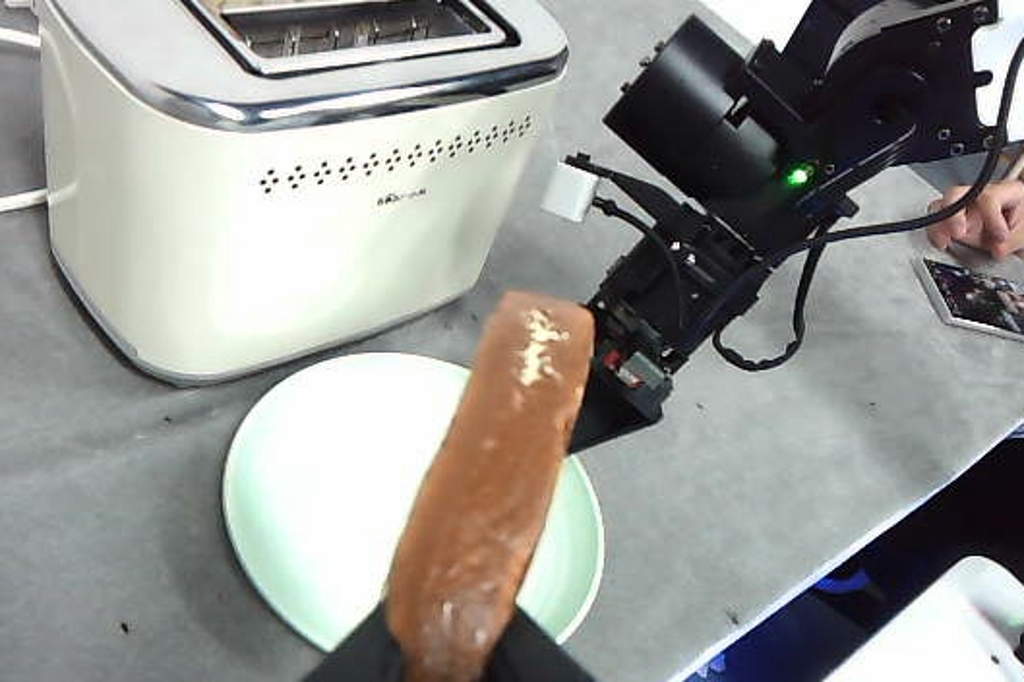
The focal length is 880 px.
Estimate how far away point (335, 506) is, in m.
0.461
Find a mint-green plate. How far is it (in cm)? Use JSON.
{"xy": [330, 458], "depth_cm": 47.8}
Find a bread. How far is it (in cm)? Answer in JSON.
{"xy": [467, 541], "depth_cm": 10.5}
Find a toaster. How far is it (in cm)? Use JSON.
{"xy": [283, 181], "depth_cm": 38.4}
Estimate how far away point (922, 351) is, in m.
0.723
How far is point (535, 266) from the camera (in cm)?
64.4
